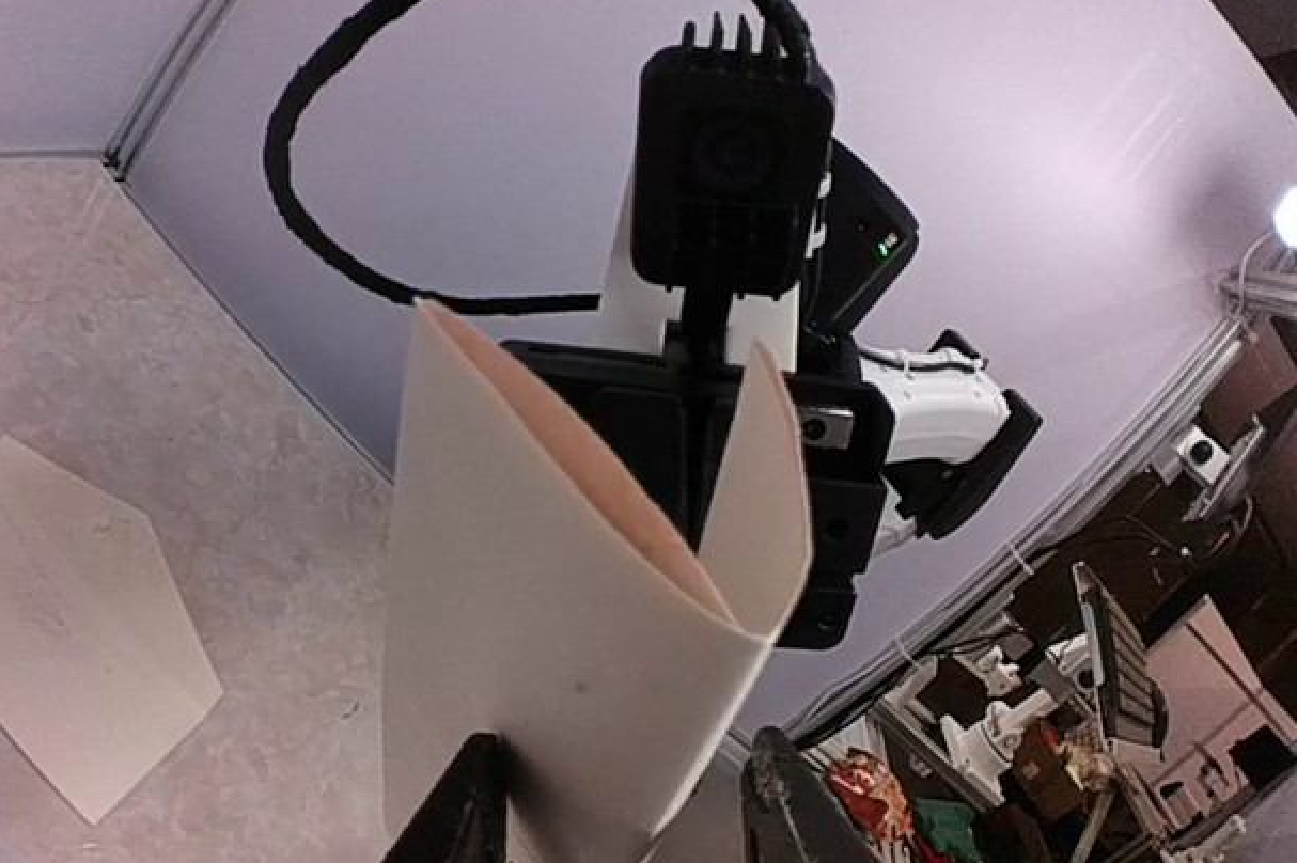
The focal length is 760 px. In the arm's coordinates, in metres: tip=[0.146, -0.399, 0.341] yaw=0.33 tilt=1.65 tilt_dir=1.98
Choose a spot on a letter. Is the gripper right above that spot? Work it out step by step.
Letter: at (571, 601)
Going straight down, the gripper lands: below the image
Offset right in the image ≈ -0.026 m
Offset up in the image ≈ -0.005 m, ignoring height (the point only appears above the landing spot because of the viewpoint)
Image right, in the arm's axes = (cos(yaw), sin(yaw)) = (cos(0.33), sin(0.33)) = (0.946, 0.324)
Image up, in the arm's axes = (-sin(yaw), cos(yaw)) = (-0.324, 0.946)
Move = offset right · image right + offset up · image up = -0.026 · (0.946, 0.324) + (-0.005) · (-0.324, 0.946) = (-0.023, -0.013) m
Goal = tip + move = (0.146, -0.399) + (-0.023, -0.013) = (0.123, -0.412) m
Length of the move = √((-0.023)² + (-0.013)²) = 0.026 m
Lined up (within 0.02 m)? 0.026 ≥ 0.02, so no
